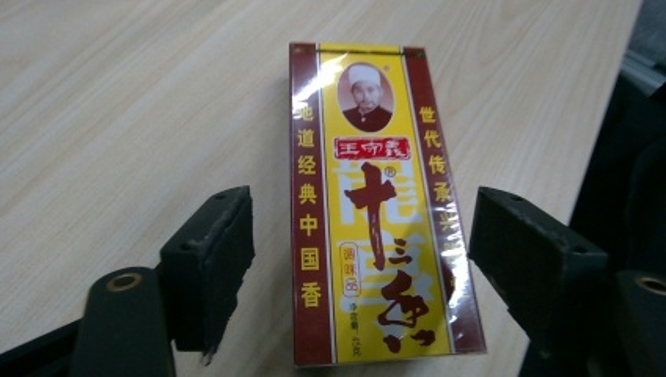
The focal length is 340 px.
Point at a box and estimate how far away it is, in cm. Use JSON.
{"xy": [385, 300], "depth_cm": 10.8}
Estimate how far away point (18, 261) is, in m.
0.120
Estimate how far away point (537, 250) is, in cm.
7.3
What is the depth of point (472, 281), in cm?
9.9
